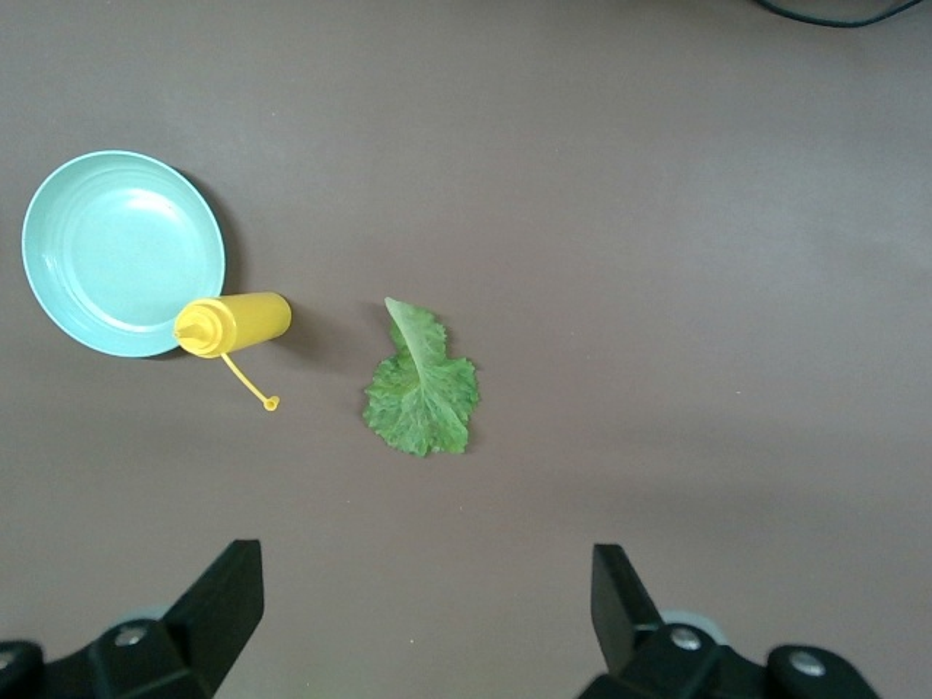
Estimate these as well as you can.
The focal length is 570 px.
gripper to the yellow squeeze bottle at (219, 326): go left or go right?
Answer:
left
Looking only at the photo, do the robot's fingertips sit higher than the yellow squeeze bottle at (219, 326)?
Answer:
no
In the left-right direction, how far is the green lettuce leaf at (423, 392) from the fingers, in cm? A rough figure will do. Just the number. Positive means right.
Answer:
-3
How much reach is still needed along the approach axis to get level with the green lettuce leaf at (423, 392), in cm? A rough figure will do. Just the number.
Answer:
40
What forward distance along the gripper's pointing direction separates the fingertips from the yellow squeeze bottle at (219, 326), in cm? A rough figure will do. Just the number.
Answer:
28
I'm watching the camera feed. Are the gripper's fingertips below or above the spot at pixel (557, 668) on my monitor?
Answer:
above
